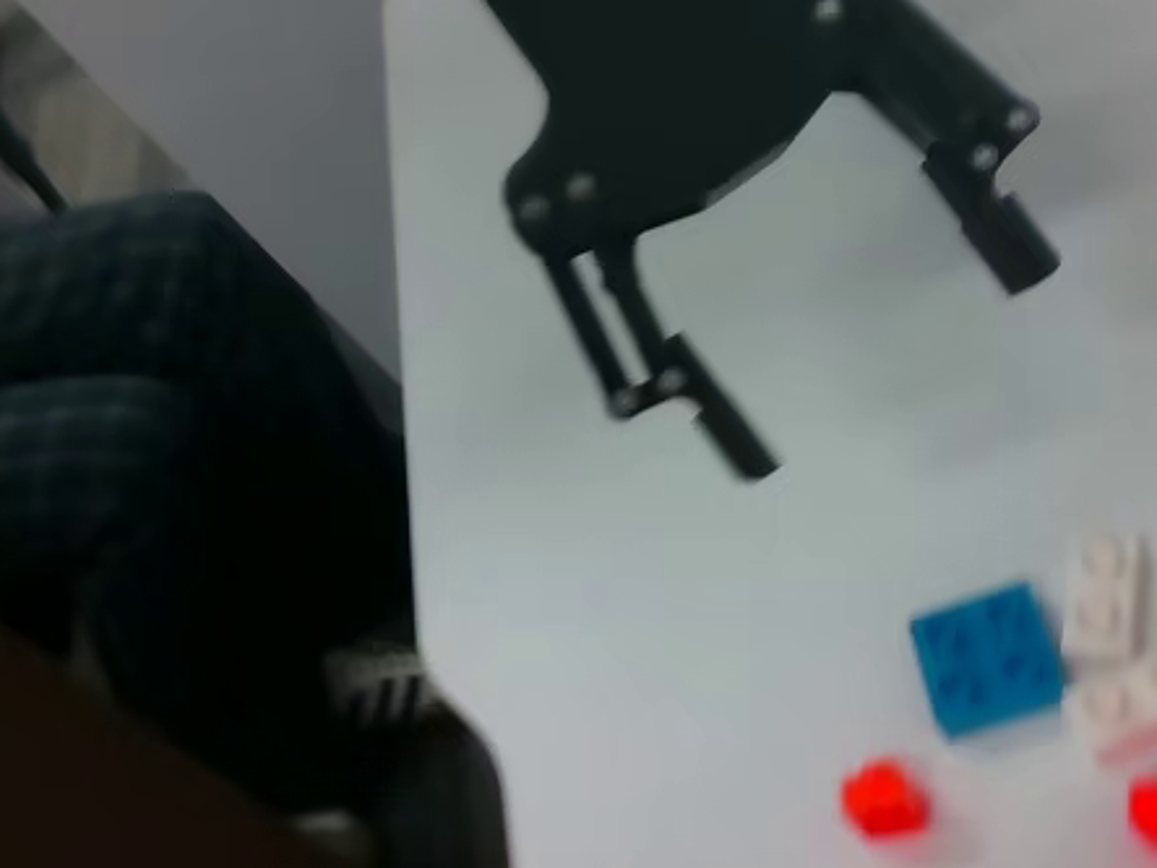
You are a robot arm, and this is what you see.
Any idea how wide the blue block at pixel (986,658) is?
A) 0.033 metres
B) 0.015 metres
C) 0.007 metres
A) 0.033 metres
